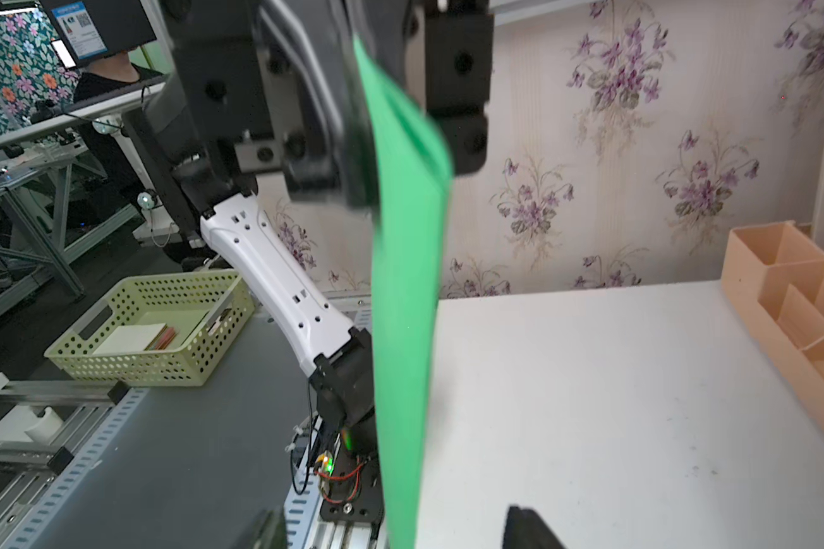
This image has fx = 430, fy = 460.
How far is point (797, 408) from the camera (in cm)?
44.6
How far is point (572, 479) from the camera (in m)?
0.443
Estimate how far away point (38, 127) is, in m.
0.717
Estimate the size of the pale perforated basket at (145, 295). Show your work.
True size ~ 31.3 cm
Opposite edges: (69, 328), (241, 328)
Size in the image = 241 - 69 = 172 px
